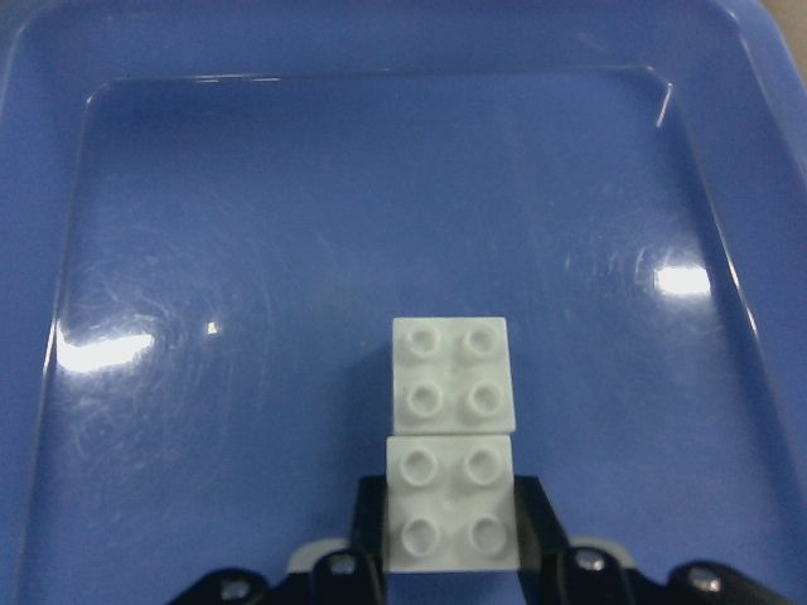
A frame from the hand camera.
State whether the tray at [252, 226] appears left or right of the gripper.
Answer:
Left
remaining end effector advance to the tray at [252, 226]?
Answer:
42 millimetres
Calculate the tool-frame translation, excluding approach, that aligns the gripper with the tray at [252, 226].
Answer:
Left: 63 millimetres, up: 79 millimetres
